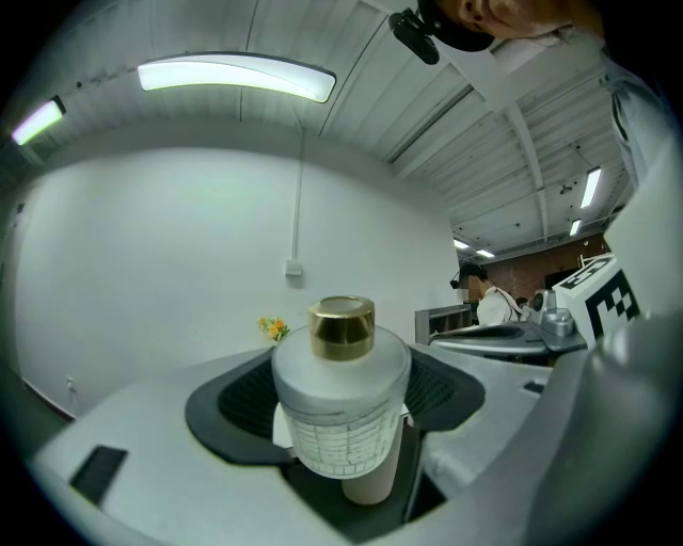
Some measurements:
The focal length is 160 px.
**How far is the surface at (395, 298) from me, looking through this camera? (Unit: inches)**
48.6 inches.

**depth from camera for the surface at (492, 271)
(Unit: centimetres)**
467.1 centimetres.

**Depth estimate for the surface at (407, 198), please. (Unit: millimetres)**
1564 millimetres.

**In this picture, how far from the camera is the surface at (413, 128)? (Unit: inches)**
45.0 inches.

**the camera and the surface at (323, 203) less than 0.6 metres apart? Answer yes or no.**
No.

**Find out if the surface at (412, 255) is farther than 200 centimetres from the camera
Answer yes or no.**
No.

